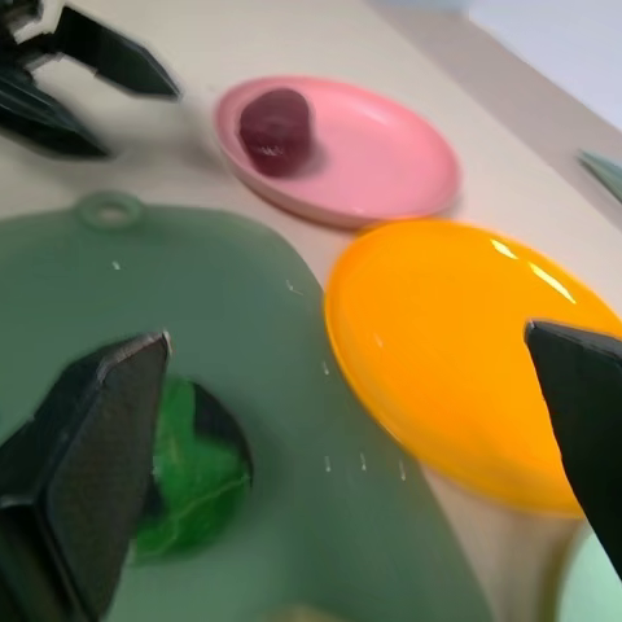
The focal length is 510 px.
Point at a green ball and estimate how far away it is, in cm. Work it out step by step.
Location: (204, 469)
Edges: (186, 549), (214, 397)
Size in pixels = sqrt((214 - 186)^2 + (549 - 397)^2) = 155 px
True size ≈ 5.0 cm
Distance from the camera = focal length * true size / size in pixels = 510 * 5.0 / 155 = 16.5 cm
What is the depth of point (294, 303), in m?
0.291
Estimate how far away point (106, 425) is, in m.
0.070
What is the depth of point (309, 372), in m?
0.260
